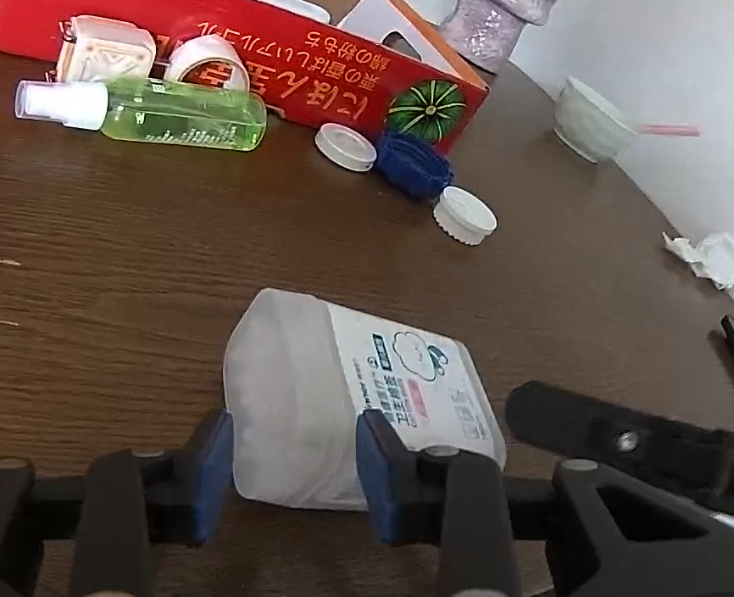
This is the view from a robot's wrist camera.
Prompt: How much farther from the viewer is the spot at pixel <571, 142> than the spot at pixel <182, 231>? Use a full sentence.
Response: In this image, the spot at pixel <571, 142> is behind the spot at pixel <182, 231> by roughly 48.5 cm.

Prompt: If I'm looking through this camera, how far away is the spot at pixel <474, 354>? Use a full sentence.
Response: The depth of the spot at pixel <474, 354> is 30.8 cm.

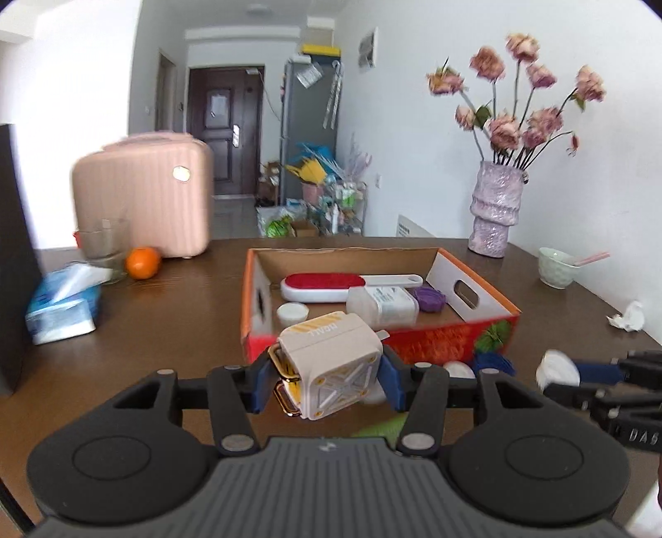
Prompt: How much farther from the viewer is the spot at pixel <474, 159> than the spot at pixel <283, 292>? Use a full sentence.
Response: In this image, the spot at pixel <474, 159> is behind the spot at pixel <283, 292> by roughly 58.8 cm.

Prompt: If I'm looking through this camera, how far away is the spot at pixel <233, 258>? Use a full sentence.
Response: The depth of the spot at pixel <233, 258> is 59.5 cm.

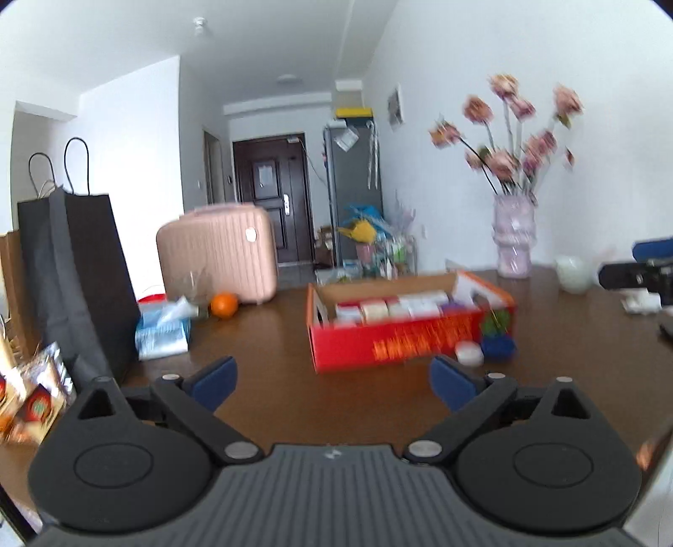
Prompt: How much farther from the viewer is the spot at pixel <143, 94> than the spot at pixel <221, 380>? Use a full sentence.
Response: In this image, the spot at pixel <143, 94> is behind the spot at pixel <221, 380> by roughly 218.9 cm.

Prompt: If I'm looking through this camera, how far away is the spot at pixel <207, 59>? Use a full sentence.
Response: The depth of the spot at pixel <207, 59> is 249.8 cm.

